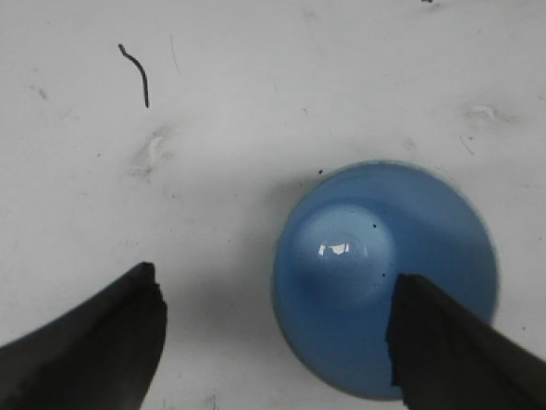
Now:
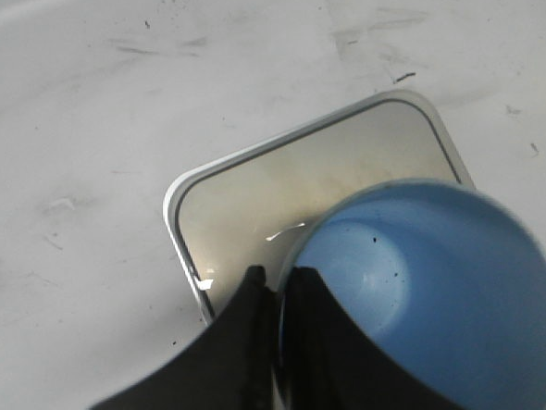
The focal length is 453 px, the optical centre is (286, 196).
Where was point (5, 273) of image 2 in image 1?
[417, 159]
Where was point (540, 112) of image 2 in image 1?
out of view
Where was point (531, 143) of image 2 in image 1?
out of view
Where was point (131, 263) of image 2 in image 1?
[533, 190]
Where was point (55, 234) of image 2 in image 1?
[470, 138]
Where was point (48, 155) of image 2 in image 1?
[483, 61]
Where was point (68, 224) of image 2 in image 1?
[484, 132]
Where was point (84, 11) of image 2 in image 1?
out of view
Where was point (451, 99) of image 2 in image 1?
out of view
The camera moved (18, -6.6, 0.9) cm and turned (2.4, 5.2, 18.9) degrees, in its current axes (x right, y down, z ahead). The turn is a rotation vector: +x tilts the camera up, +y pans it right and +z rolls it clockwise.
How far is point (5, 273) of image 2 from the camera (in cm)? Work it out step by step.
Same point in image 1: (417, 159)
Lens distortion: small
Corrected for the turn = (417, 159) rotated by (-2.4, -5.2, -18.9) degrees = (358, 145)
Parallax in x = 358 - 5 = 353 px
Pixels from centre = 358 - 286 = 72 px
Depth = (focal length * move right - pixels from centre * move ahead) / parallax = (453 * 18 - 72 * 0.9) / 353 = (8154 - 64.8) / 353 = 8089.2 / 353 = 22.9 cm
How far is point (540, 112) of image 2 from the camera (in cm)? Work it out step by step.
Same point in image 1: out of view, so can't triangulate
Estimated depth ~ 27.4 cm
